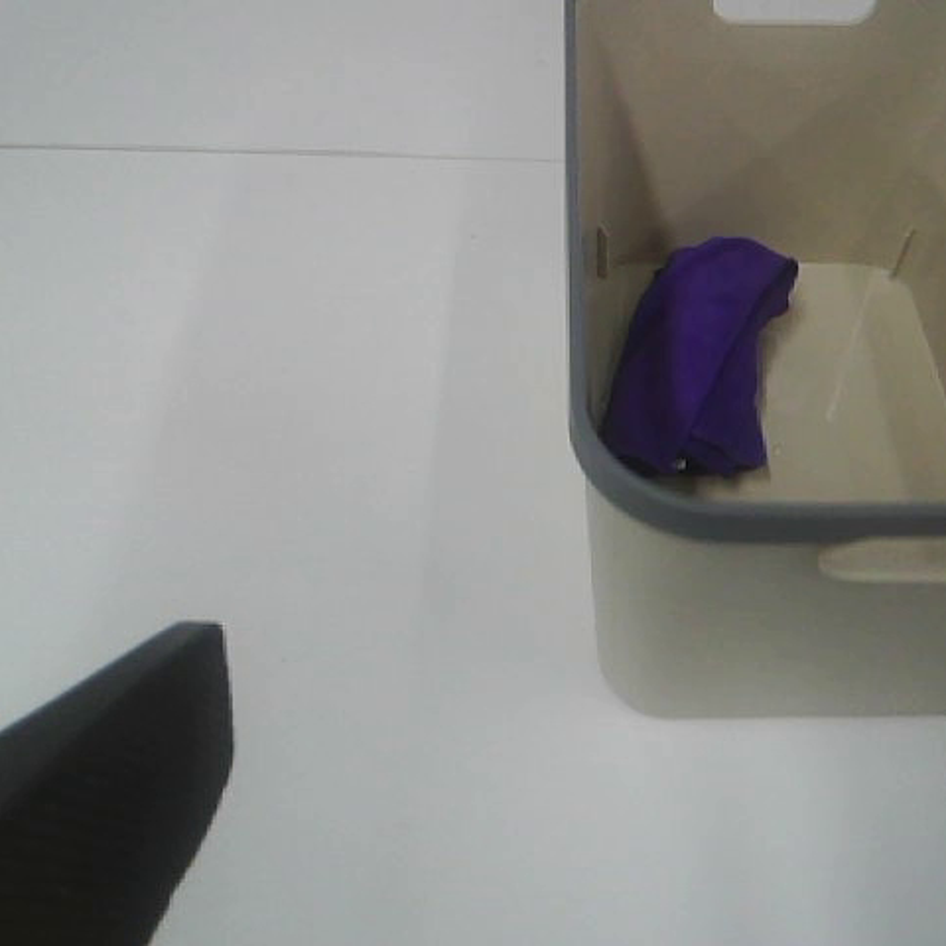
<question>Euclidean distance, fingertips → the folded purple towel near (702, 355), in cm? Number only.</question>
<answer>43.1</answer>
